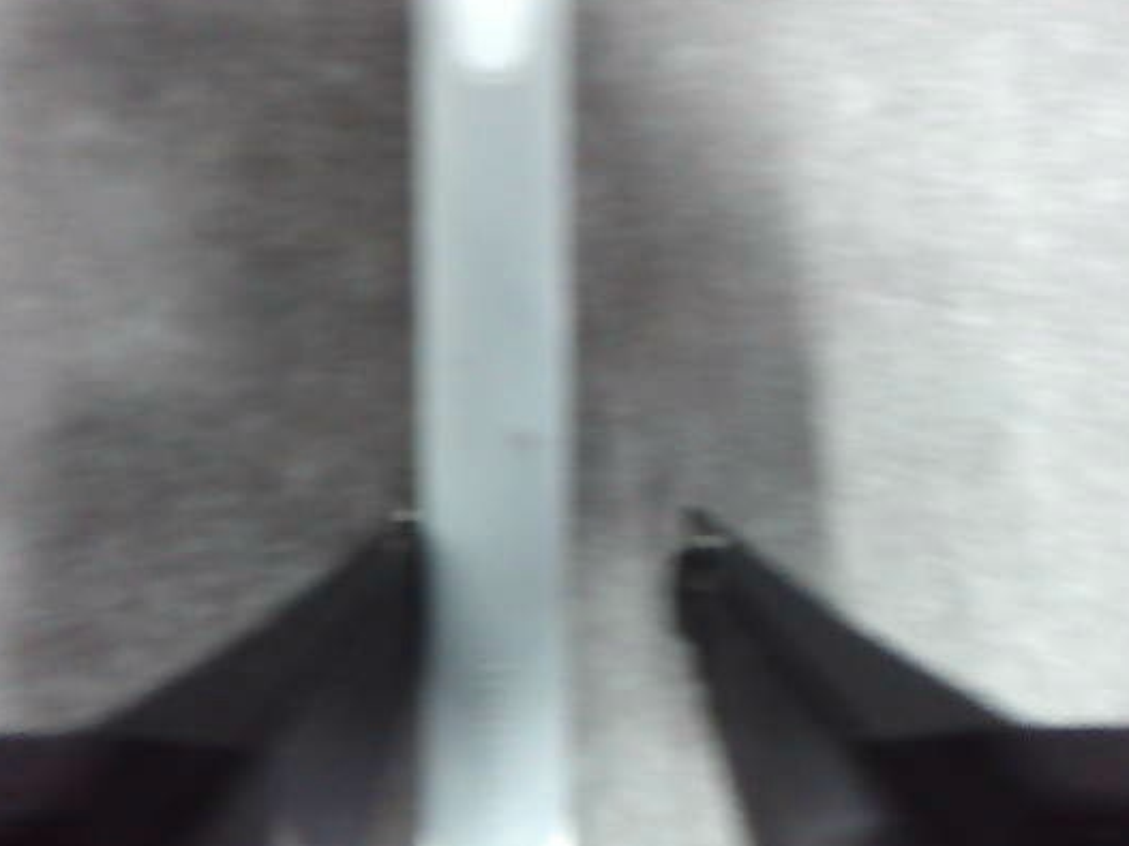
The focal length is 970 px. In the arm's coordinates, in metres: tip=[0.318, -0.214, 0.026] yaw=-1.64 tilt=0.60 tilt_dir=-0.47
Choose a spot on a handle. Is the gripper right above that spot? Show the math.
Handle: pixel (489, 262)
Where the gripper would land: (561, 581)
Gap right in the picture ≈ -0.011 m
Gap up in the picture ≈ 0.040 m
Picture right, in the arm's axes = (cos(yaw), sin(yaw)) = (cos(-1.64), sin(-1.64)) = (-0.069, -0.998)
Picture up, in the arm's axes = (-sin(yaw), cos(yaw)) = (0.998, -0.069)
Move = gap right × picture right + gap up × picture up = -0.011 × (-0.069, -0.998) + 0.040 × (0.998, -0.069) = (0.041, 0.008) m
Goal = tip + move = (0.318, -0.214) + (0.041, 0.008) = (0.359, -0.206) m
Distance to move = √(0.041² + 0.008²) = 0.042 m
Lined up (within 0.02 m)? 0.042 ≥ 0.02, so no
